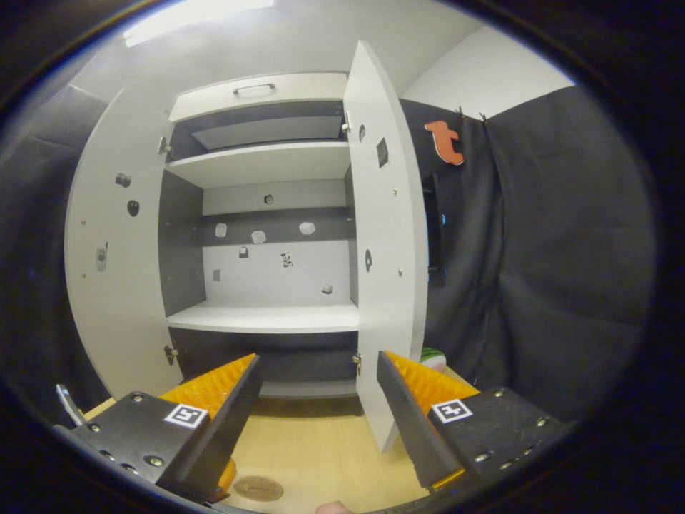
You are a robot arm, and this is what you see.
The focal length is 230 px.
Checking point [329, 225] against point [232, 154], the farther from the camera turns out to be point [329, 225].
Point [329, 225] lies at a distance from point [333, 338] of about 44 cm.
As far as I can tell, point [272, 406] is 52 cm from the camera.
